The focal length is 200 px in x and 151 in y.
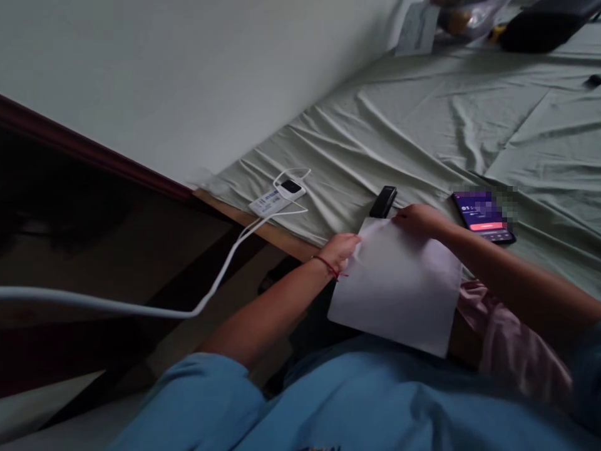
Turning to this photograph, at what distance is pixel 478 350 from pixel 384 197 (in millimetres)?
390

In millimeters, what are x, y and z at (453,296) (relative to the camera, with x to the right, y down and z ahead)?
(257, 161, 278)

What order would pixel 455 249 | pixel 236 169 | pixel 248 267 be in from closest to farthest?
pixel 455 249, pixel 236 169, pixel 248 267

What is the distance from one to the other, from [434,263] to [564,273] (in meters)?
0.237

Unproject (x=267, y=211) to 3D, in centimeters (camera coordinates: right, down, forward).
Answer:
(-7.7, -4.6, 53.4)

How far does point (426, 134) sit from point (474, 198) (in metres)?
0.312

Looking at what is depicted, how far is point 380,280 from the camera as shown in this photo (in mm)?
338

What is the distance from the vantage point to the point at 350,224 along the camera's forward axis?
0.442 metres

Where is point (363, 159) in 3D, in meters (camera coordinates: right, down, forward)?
(0.171, -0.240, 0.524)

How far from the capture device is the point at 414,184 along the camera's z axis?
1.406 ft

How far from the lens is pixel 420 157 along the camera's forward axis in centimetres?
45.9

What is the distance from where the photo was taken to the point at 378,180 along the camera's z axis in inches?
18.57

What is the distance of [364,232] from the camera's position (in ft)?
1.319

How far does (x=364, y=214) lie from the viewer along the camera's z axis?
1.448ft

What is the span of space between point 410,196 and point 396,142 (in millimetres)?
244

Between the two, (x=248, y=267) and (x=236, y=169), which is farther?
(x=248, y=267)

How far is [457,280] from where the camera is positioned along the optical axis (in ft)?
0.918

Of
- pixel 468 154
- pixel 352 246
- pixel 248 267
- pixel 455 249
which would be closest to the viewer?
pixel 455 249

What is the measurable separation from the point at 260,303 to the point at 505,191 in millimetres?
524

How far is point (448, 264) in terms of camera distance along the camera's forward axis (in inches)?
11.49

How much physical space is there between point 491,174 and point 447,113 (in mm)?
325

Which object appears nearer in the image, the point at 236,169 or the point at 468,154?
the point at 468,154

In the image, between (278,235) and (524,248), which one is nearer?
(524,248)
